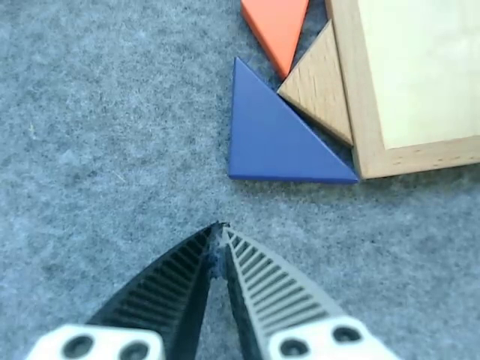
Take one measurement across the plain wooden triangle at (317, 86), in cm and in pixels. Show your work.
True size: about 2.3 cm
Edges: (278, 93), (342, 82)
Apparent size = sqrt((342 - 278)^2 + (93 - 82)^2) = 65 px
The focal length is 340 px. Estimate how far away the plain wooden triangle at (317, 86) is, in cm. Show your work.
Depth = focal length * true size / apparent size = 340 * 2.3 / 65 = 12.0 cm
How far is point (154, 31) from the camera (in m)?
0.14
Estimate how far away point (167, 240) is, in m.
0.13
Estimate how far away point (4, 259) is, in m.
0.14
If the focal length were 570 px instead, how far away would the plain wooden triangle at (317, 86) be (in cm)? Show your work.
Depth = focal length * true size / apparent size = 570 * 2.3 / 65 = 20.2 cm
